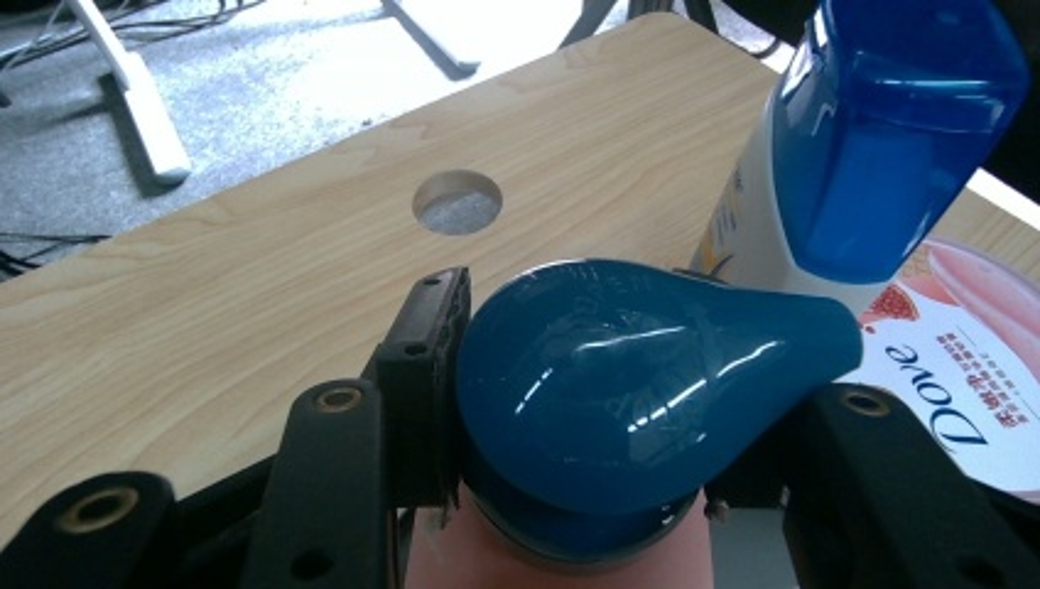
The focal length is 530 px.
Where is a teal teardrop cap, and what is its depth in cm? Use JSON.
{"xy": [636, 381], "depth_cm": 7.1}
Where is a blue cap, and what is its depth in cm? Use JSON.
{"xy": [884, 136], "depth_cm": 8.9}
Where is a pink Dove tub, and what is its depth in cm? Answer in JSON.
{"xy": [970, 366], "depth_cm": 16.3}
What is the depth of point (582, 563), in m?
0.082
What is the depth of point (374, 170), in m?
0.312
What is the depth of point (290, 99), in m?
1.301
